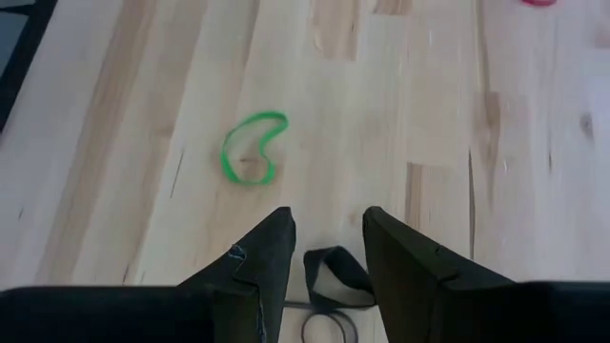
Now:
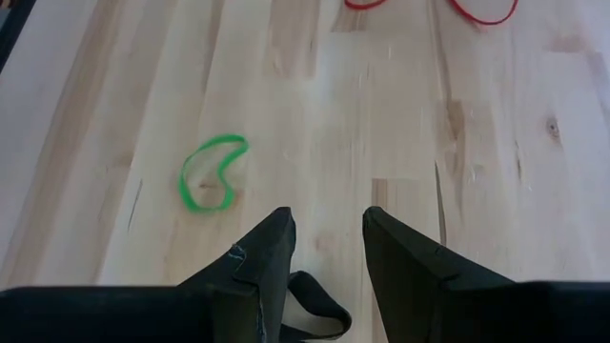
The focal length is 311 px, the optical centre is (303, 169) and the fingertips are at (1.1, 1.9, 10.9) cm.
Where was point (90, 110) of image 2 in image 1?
[131, 78]
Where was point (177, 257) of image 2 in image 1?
[219, 225]
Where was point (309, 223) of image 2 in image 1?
[344, 201]
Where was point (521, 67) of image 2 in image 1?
[561, 59]
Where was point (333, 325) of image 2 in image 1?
[365, 296]
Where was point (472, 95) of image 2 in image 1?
[510, 88]
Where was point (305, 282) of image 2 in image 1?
[341, 256]
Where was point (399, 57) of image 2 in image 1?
[440, 43]
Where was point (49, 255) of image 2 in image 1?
[97, 215]
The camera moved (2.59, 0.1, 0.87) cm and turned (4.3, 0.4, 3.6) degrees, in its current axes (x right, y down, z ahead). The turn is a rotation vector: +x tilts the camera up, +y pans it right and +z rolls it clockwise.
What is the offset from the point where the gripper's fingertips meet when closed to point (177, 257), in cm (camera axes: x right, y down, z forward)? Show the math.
In image 1: (219, 225)
Lens distortion: small
Corrected for the turn = (219, 225) rotated by (-4.3, -0.4, -3.6) degrees = (220, 255)
Shift in x = 220 - 177 = 43 px
Pixels from centre = 220 - 303 = -83 px
Depth = (focal length × move right - pixels from centre × move ahead) / shift = (311 × 2.59 - (-83) × 0.87) / 43 = (805.49 - (-72.21)) / 43 = 877.7 / 43 = 20.4 cm
Right of the camera = (x - centre x) × depth / focal length = (177 - 303) × 20.4 / 311 = -8.3 cm
Down from the camera = (y - centre y) × depth / focal length = (257 - 169) × 20.4 / 311 = 5.8 cm
From the fingertips = (right, down, depth) - fingertips = (-8.3, 5.8, 20.4) - (1.1, 1.9, 10.9) = (-9.4, 3.9, 9.5) cm
Is that point where the fingertips would close? no
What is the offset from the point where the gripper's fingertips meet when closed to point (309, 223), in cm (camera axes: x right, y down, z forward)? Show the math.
In image 1: (344, 201)
Lens distortion: small
Corrected for the turn = (344, 201) rotated by (-4.3, -0.4, -3.6) degrees = (345, 222)
Shift in x = 345 - 309 = 36 px
Pixels from centre = 345 - 303 = 42 px
Depth = (focal length × move right - pixels from centre × move ahead) / shift = (311 × 2.59 - 42 × 0.87) / 36 = (805.49 - 36.54) / 36 = 768.95 / 36 = 21.4 cm
Right of the camera = (x - centre x) × depth / focal length = (309 - 303) × 21.4 / 311 = 0.4 cm
Down from the camera = (y - centre y) × depth / focal length = (223 - 169) × 21.4 / 311 = 3.7 cm
From the fingertips = (right, down, depth) - fingertips = (0.4, 3.7, 21.4) - (1.1, 1.9, 10.9) = (-0.7, 1.8, 10.5) cm
Is that point where the fingertips would close? no
